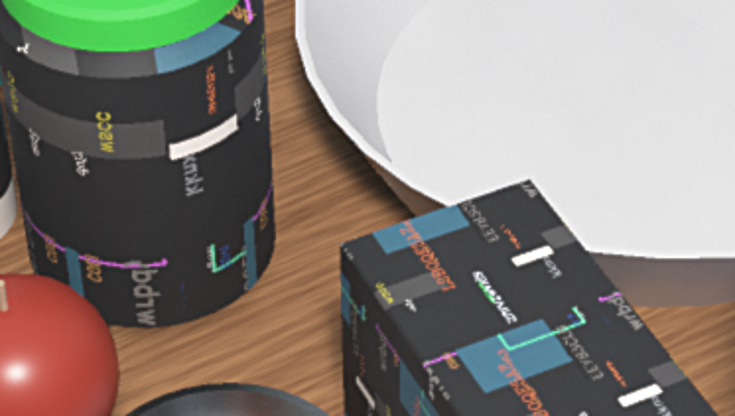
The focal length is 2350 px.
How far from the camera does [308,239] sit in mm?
772

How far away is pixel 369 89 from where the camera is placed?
2.671 feet

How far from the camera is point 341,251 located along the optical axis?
66.1 centimetres

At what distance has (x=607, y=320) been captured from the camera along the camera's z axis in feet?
2.088

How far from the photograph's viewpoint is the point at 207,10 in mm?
667

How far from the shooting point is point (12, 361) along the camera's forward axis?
66.2 cm

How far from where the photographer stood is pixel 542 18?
2.785 feet

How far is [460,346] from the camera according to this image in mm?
630
